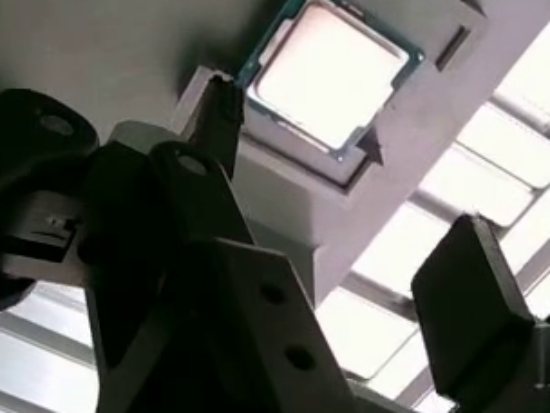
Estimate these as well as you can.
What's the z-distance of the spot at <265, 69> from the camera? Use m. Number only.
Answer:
0.185
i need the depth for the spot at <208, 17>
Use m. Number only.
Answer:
0.192
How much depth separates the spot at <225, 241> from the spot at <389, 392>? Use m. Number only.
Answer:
0.177
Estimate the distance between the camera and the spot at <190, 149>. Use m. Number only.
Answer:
0.122
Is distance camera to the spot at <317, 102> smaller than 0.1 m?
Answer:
no
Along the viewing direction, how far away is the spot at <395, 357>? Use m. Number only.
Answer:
0.265
